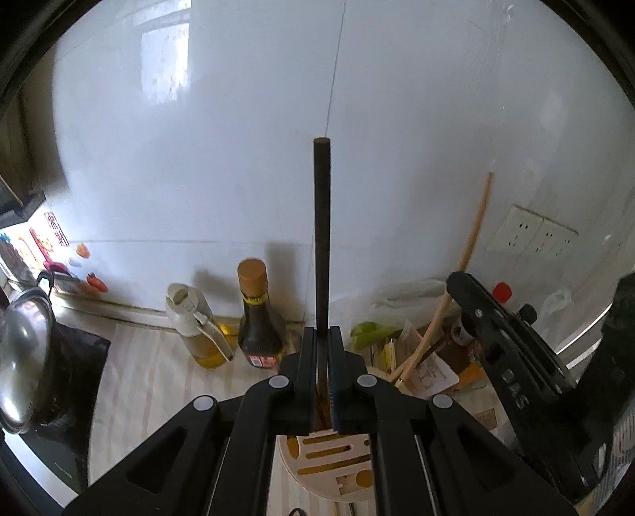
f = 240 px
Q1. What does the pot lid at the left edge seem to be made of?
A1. It seems to be made of shiny metal.

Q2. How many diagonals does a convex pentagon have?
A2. A convex pentagon has five diagonals.

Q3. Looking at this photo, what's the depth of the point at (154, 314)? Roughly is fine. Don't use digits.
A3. Forty-two centimetres.

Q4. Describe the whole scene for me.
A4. A black gripper reaches over a kitchen counter against a glossy, pale tiled wall. A pot sits on a dark stove at the left, with bottles near the middle and a clutter of packets and a wooden stick to the right. A set of power sockets is mounted on the wall above the clutter.

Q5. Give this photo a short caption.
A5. Robot gripper over a kitchen counter

